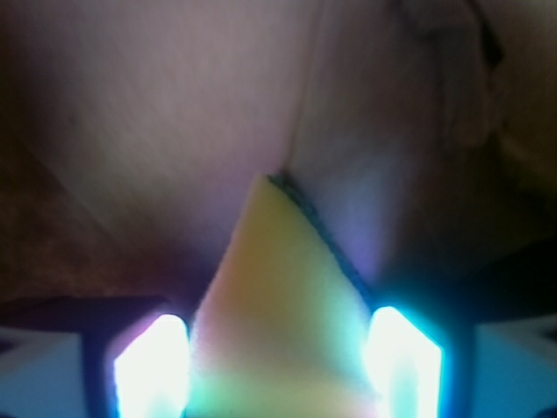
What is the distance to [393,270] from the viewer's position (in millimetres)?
74

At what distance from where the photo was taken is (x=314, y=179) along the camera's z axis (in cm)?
6.7

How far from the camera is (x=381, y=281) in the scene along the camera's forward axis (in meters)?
0.074

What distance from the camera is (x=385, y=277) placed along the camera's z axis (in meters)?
0.074

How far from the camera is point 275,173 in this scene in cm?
6.9

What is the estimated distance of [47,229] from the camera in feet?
0.285
